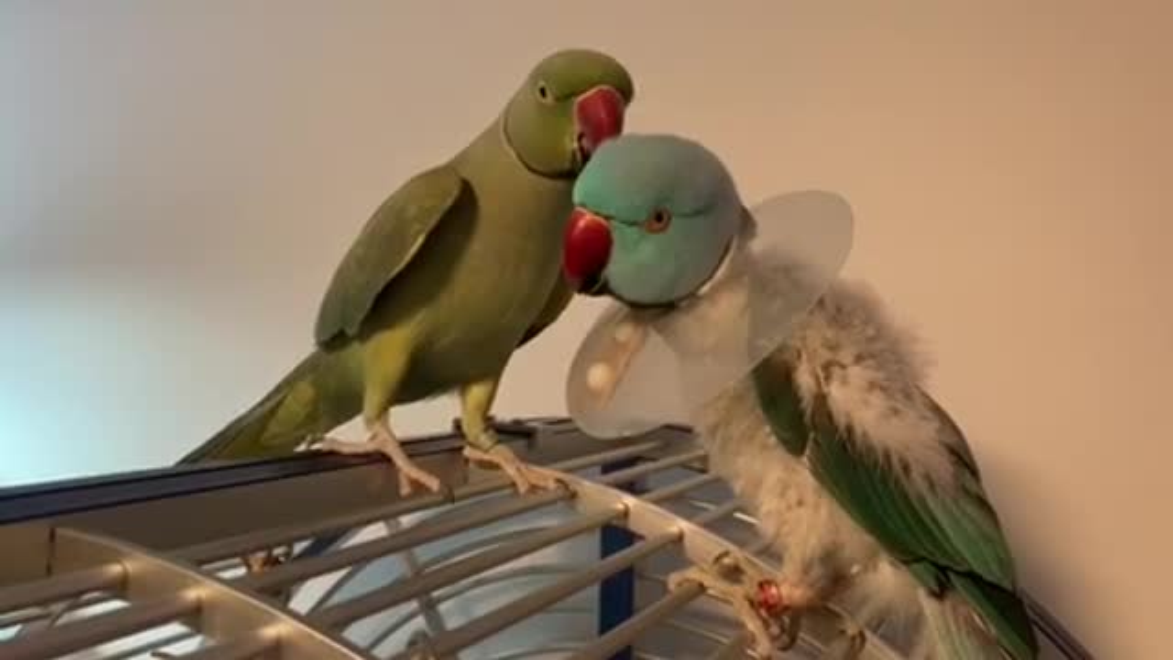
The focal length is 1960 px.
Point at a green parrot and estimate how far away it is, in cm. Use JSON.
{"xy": [448, 281], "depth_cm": 74.1}
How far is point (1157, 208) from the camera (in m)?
0.856
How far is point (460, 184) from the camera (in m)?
0.743
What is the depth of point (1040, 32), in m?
0.884
